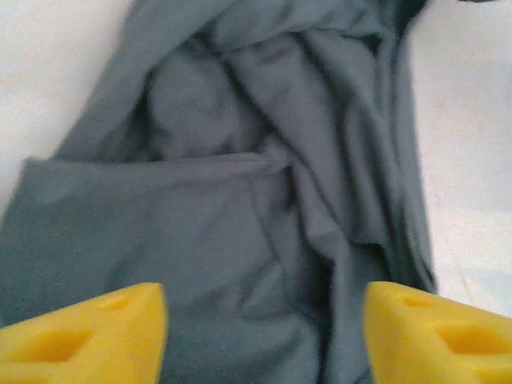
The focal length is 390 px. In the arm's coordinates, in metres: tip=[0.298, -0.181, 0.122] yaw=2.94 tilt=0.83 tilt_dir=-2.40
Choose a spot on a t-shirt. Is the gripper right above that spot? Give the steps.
T-shirt: at (238, 197)
Spot straight below the gripper: (156, 274)
Error right in the image ~ 0.039 m
Error up in the image ~ 0.034 m
Image right, in the arm's axes = (cos(yaw), sin(yaw)) = (cos(2.94), sin(2.94)) = (-0.980, 0.200)
Image up, in the arm's axes = (-sin(yaw), cos(yaw)) = (-0.200, -0.980)
Move = error right * image right + error up * image up = 0.039 * (-0.980, 0.200) + 0.034 * (-0.200, -0.980) = (-0.045, -0.026) m
Goal = tip + move = (0.298, -0.181) + (-0.045, -0.026) = (0.253, -0.207) m
Length of the move = sqrt((-0.045)**2 + (-0.026)**2) = 0.052 m
Lined up (within 0.02 m)? 0.052 >= 0.02, so no
